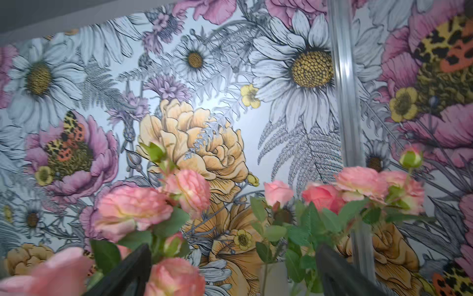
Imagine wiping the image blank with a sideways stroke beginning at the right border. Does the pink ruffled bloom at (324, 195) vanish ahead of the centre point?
yes
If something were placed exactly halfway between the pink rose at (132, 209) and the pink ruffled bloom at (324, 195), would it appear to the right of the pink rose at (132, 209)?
yes
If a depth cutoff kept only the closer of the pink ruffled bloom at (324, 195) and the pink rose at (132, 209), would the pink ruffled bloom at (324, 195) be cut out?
yes
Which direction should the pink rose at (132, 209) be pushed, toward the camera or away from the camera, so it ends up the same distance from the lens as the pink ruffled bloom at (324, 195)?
away from the camera
